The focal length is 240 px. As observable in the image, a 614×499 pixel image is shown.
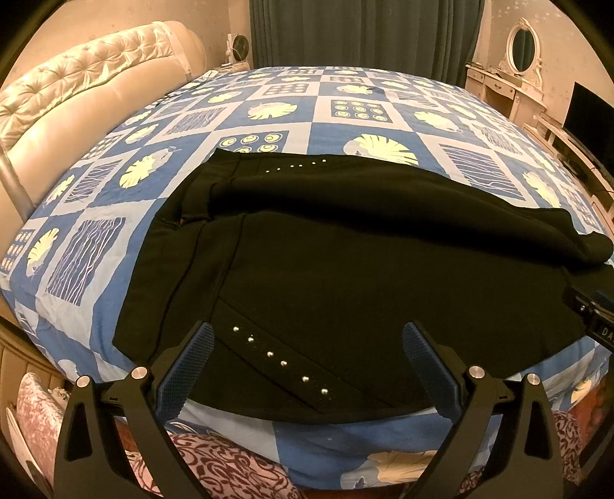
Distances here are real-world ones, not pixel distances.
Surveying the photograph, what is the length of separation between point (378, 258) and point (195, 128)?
1.819 feet

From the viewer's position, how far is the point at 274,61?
2.040 meters

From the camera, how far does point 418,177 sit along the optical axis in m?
0.262

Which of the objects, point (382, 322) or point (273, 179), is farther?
point (273, 179)

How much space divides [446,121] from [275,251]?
64.8cm

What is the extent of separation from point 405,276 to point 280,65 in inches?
117.34

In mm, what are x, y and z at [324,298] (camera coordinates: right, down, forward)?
(14, 33, 189)

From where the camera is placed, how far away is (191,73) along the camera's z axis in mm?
1041

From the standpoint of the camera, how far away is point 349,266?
0.682 feet

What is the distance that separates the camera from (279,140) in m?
0.392

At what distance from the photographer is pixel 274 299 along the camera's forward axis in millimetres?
187

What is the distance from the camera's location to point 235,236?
22.2 centimetres

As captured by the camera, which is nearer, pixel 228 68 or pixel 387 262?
pixel 387 262

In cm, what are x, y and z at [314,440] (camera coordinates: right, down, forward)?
(0.6, 12.9, 13.1)

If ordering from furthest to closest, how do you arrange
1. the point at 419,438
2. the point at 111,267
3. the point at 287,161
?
1. the point at 287,161
2. the point at 111,267
3. the point at 419,438

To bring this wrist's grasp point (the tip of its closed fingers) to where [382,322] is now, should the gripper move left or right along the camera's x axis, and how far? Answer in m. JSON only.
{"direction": "right", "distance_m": 0.060}

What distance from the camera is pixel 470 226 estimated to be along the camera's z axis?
0.714 ft

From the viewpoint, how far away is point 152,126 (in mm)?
577

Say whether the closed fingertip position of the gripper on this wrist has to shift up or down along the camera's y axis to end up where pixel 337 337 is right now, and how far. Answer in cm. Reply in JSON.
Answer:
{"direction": "down", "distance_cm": 2.4}

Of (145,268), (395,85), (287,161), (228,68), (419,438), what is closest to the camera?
(419,438)

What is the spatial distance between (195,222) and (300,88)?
71.6cm

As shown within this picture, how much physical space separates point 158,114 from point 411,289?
1.021 m

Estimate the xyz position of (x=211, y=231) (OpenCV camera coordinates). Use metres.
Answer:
(-0.096, -0.027, 0.222)

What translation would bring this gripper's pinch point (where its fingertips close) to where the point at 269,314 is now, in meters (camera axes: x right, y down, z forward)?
(-0.029, 0.010, 0.049)

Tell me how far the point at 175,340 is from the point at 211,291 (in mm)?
54

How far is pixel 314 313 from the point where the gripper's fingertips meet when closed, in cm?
5.1

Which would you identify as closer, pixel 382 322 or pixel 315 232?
pixel 382 322
